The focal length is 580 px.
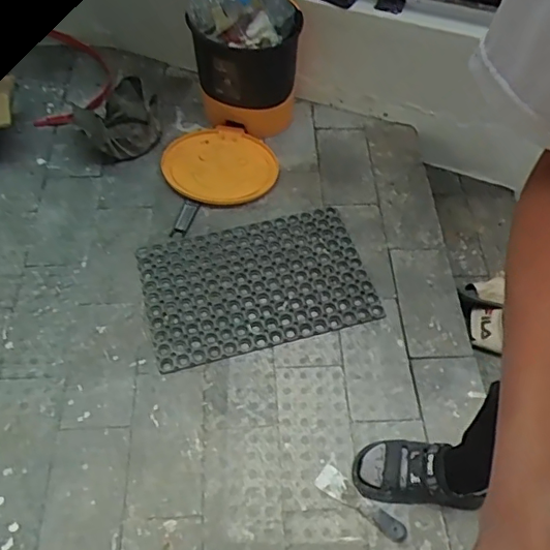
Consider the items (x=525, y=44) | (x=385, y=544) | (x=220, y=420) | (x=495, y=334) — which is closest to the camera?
(x=525, y=44)

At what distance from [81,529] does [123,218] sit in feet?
2.561

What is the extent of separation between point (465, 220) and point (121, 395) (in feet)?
3.883

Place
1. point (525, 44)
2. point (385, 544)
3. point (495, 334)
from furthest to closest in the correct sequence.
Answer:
point (495, 334) → point (385, 544) → point (525, 44)

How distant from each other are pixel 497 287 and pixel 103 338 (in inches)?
39.03

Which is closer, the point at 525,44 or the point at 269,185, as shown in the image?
the point at 525,44

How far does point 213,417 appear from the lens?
1235 mm

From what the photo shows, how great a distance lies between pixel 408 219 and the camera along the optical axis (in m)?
1.564

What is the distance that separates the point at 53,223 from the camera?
1.573m

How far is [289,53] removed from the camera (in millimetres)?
1592

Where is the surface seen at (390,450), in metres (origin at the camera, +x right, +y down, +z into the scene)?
(0.233, 0.354, 1.164)

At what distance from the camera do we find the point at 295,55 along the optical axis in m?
1.615

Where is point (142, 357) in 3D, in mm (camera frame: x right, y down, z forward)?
(-305, 189, 1320)

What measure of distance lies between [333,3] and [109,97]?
2.337 feet

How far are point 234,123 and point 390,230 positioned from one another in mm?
580

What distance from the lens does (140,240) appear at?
1541 millimetres

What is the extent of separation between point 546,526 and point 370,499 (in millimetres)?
931

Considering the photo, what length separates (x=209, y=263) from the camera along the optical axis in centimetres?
146.1

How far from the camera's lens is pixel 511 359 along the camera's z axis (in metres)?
0.314

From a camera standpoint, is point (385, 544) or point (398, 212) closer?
point (385, 544)

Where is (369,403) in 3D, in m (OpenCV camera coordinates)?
(0.206, 0.281, 1.256)

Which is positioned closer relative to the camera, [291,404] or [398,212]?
[291,404]

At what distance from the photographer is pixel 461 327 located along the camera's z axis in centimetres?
139.4
